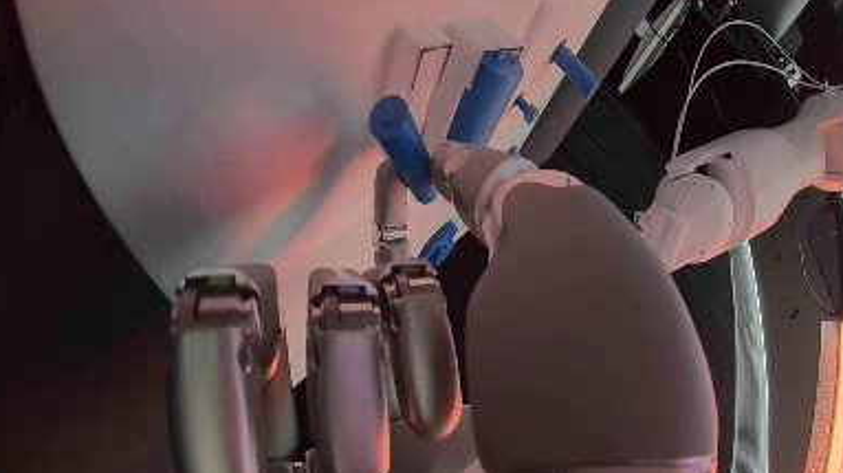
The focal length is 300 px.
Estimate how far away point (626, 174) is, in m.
1.700
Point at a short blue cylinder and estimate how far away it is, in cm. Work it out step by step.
Pixel: (487, 97)
Edges: (470, 90), (508, 108)
Size in the image = √((508 − 470)² + (108 − 90)²) = 42 px
True size ≈ 2.1 cm
Distance from the camera = focal length × true size / size in the image = 300 × 2.1 / 42 = 15.0 cm
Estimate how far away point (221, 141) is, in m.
0.074
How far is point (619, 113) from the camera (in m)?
2.024
